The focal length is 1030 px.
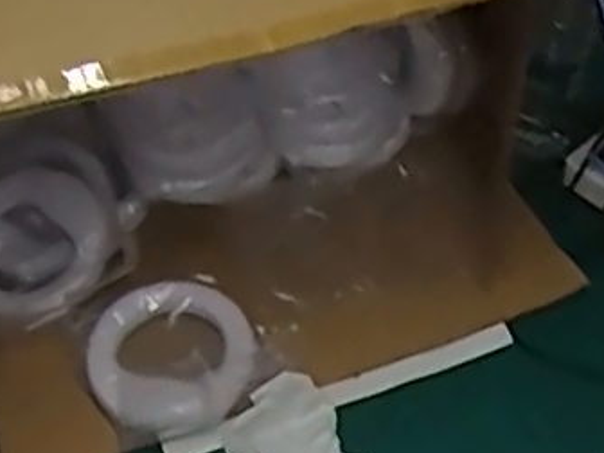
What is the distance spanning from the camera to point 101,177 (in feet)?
3.157

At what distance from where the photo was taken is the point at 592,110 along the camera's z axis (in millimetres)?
1142

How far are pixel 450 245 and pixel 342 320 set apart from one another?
12.4 cm

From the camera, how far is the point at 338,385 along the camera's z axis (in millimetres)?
863

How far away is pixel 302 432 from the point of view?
32.43 inches

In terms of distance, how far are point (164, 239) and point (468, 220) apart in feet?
0.974

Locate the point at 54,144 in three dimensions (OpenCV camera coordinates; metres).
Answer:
(-0.220, -0.073, 0.927)

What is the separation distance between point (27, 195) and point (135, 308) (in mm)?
168

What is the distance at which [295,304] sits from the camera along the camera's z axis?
3.030ft

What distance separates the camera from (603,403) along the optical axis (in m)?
0.846

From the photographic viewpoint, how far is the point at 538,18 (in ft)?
3.282

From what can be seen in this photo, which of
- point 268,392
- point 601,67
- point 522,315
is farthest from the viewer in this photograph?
point 601,67

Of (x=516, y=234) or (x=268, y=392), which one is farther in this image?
(x=516, y=234)

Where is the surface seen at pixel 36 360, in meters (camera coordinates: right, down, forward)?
(-0.217, 0.110, 0.848)

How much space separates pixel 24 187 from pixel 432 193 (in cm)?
37.9

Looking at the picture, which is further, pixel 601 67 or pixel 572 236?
pixel 601 67

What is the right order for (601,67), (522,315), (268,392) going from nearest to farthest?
(268,392) → (522,315) → (601,67)

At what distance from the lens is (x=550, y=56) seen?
104.2 cm

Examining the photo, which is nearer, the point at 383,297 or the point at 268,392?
the point at 268,392

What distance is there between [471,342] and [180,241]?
309mm

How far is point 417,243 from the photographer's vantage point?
95.5 cm

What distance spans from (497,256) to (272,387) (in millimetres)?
251

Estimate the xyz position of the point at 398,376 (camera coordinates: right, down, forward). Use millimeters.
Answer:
(83, 129, 880)
